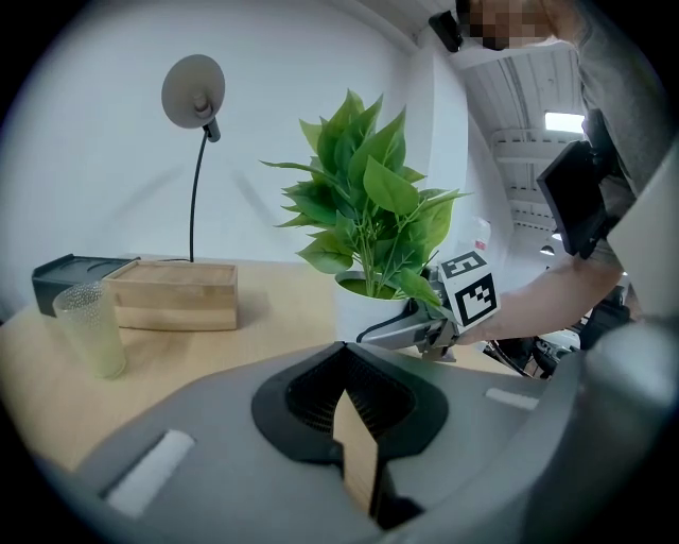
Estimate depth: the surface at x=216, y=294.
Around 20.0 cm.
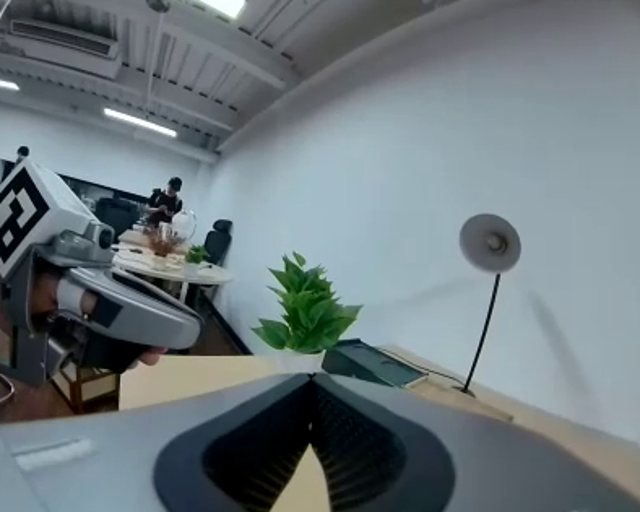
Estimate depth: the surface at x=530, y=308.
Around 65.5 cm.
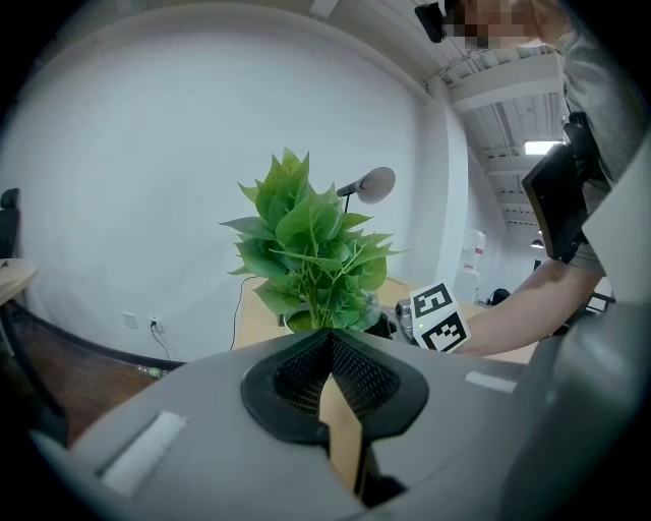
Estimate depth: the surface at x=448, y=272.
Around 116.7 cm.
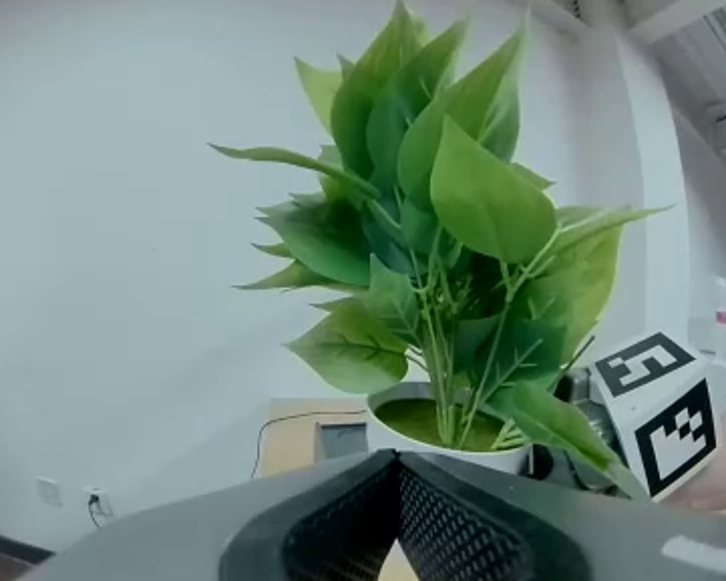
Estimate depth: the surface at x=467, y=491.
Around 7.1 cm.
